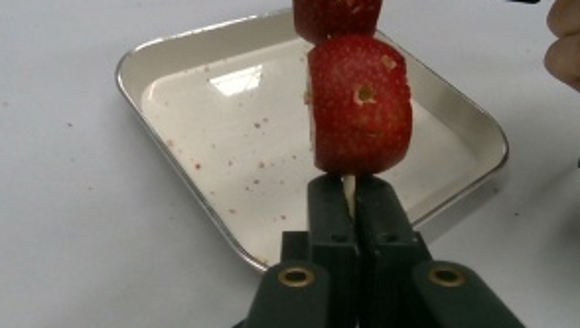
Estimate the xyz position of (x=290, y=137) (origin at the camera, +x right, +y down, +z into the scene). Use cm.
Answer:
(0.1, -1.3, 20.9)

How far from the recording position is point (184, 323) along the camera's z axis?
14.4 centimetres

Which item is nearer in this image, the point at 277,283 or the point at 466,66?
the point at 277,283

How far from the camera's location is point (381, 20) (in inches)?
12.09

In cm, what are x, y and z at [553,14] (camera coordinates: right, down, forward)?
(9.1, -5.1, 14.7)

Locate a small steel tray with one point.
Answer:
(143, 95)

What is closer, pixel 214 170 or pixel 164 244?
pixel 164 244

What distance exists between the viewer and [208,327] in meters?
0.14

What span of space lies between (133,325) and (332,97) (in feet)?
0.35

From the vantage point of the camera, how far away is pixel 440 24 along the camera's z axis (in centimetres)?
31.7

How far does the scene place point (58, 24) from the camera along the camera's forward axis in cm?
24.8

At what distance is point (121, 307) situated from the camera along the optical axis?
0.14m

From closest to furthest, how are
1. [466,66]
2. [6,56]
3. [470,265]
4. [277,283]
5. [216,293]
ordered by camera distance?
[277,283] < [216,293] < [470,265] < [6,56] < [466,66]

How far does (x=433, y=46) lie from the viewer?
29.4cm

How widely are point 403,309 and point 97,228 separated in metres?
0.13

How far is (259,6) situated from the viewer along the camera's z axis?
0.966 ft

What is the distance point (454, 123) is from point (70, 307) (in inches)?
7.75
